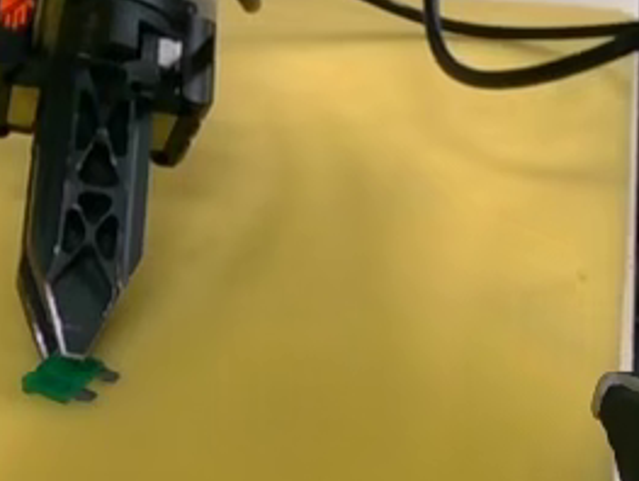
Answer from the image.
Which object has the greater depth, the spot at (159, 368) or the spot at (450, 275)?
(a) the spot at (450, 275) (b) the spot at (159, 368)

a

Which of the two, the spot at (341, 71) or the spot at (440, 470), is further from the camera?
(a) the spot at (341, 71) (b) the spot at (440, 470)

a

Guess how far the spot at (492, 360) is from the lens.
(a) 248 mm (b) 523 mm

a

Which is the more distant of the spot at (164, 129) and the spot at (348, 149)?
(a) the spot at (164, 129) (b) the spot at (348, 149)

b

Can you estimate how far the spot at (341, 71) is from the spot at (164, 129)?
(a) 287 mm (b) 66 mm (c) 32 mm (d) 138 mm

d

